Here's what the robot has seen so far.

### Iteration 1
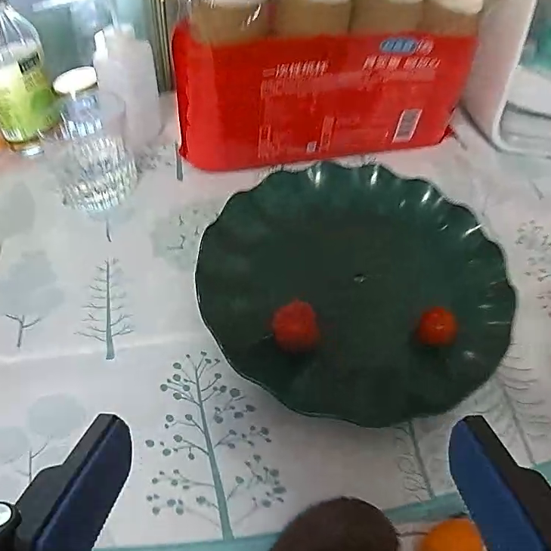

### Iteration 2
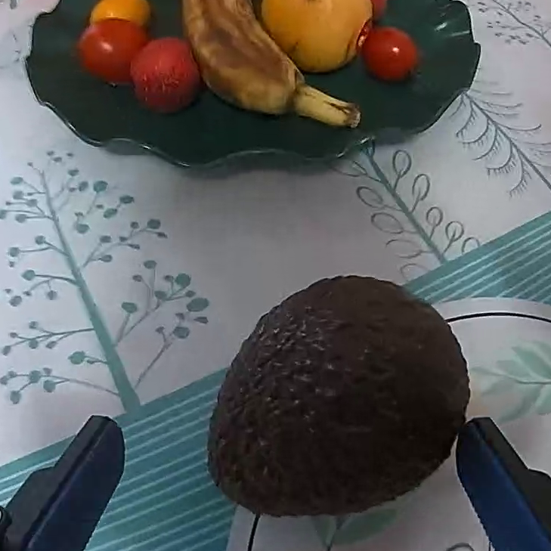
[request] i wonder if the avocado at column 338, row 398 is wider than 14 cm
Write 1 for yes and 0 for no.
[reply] 0
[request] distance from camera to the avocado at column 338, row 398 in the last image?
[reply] About 9.7 cm from the camera.

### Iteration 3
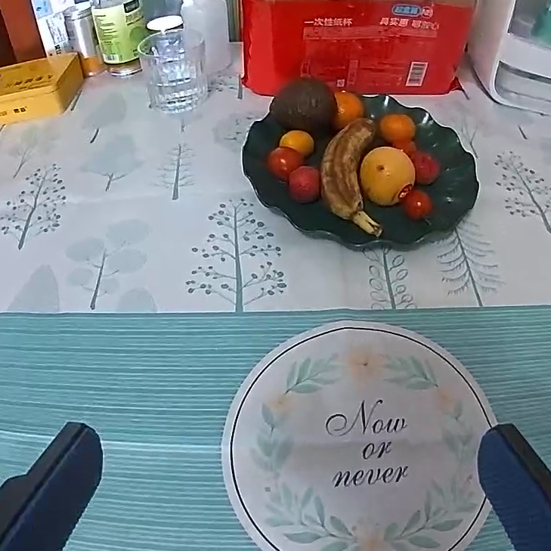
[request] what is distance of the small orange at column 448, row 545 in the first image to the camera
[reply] Around 21.4 cm.
